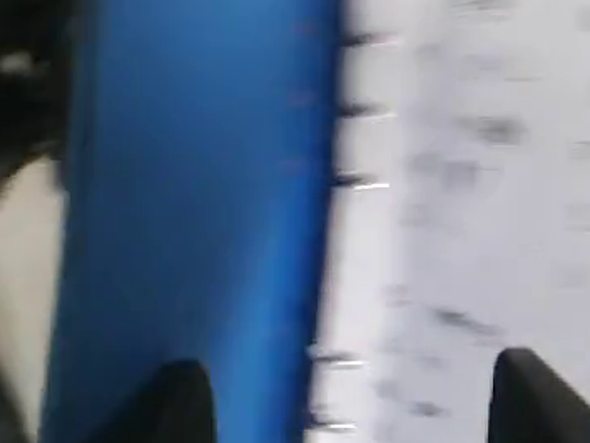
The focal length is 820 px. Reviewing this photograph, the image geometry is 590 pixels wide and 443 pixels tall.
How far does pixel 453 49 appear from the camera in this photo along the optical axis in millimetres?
210

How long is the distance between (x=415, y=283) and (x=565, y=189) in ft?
0.171

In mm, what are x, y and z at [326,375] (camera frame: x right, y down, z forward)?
(10, 46, 249)

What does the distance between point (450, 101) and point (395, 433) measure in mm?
93

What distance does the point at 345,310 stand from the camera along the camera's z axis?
0.243 meters

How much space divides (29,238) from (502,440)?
36.2 cm

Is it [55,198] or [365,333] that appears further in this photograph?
[55,198]

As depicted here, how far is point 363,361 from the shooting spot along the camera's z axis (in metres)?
0.238

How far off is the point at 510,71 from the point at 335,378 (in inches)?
4.14

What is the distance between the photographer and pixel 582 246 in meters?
0.185

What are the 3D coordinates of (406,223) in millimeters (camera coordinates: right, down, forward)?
(31, 0, 224)

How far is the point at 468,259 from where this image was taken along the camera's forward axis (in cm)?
20.9

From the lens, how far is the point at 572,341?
0.614 feet

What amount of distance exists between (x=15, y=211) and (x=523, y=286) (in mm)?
318

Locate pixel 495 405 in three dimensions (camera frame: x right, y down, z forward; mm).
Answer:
(28, 25, 113)

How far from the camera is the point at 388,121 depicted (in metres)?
0.227

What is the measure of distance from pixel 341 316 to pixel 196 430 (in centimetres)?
13.3

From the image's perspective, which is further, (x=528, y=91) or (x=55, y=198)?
(x=55, y=198)

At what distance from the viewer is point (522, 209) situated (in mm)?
196

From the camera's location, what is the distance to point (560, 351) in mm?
190
